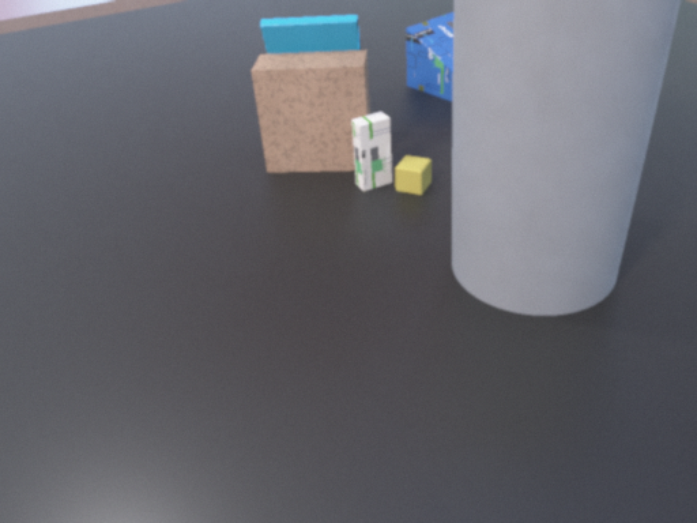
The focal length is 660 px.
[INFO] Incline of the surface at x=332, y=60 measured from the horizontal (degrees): 1
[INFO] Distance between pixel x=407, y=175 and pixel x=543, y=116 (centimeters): 20.5
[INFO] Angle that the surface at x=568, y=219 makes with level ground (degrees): 89
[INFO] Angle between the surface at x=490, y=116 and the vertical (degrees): 1
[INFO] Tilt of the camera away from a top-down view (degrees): 54
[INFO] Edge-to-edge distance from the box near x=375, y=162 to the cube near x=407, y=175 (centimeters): 0.8
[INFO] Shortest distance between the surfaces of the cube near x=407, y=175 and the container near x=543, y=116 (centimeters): 6.5
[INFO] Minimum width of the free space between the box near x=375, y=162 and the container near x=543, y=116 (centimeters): 9.7
